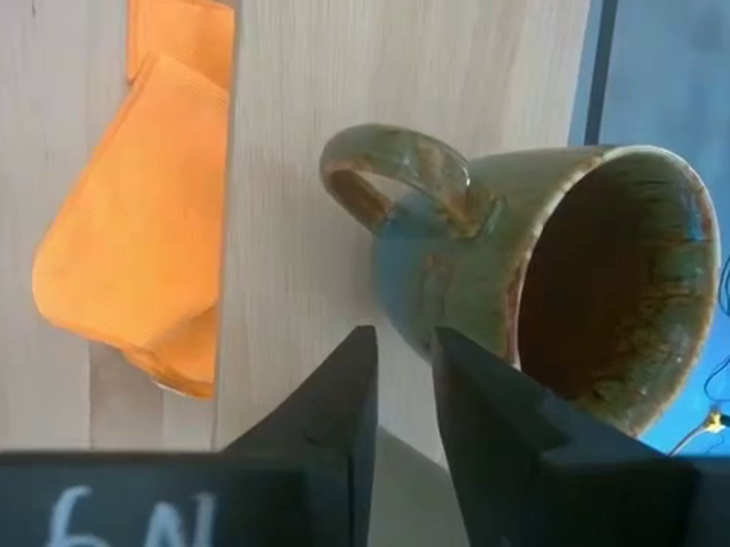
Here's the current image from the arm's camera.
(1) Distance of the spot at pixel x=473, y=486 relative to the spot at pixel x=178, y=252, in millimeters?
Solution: 285 millimeters
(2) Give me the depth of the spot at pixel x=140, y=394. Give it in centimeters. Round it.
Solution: 34 centimeters
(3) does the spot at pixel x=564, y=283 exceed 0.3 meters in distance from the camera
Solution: no
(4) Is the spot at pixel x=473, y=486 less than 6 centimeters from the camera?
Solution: no
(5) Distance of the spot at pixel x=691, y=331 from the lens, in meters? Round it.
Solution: 0.18 meters
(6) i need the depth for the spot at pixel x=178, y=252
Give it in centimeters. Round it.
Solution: 32 centimeters
